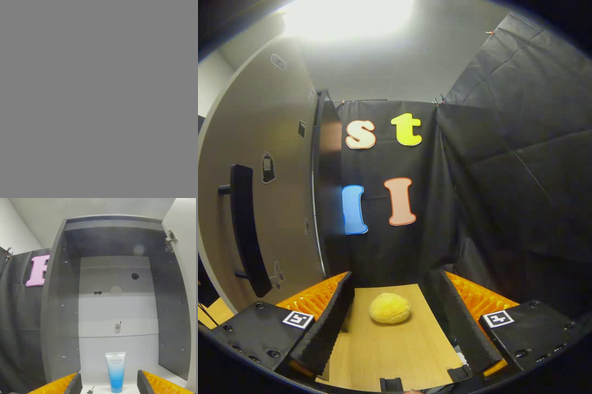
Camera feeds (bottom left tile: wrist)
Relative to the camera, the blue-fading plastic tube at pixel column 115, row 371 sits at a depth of 11 inches.
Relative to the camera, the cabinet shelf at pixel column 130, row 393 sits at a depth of 9 inches.
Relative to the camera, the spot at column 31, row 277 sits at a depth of 39 inches.
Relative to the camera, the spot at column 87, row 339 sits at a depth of 21 inches.
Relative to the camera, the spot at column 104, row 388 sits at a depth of 11 inches.
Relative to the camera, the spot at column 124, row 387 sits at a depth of 11 inches.
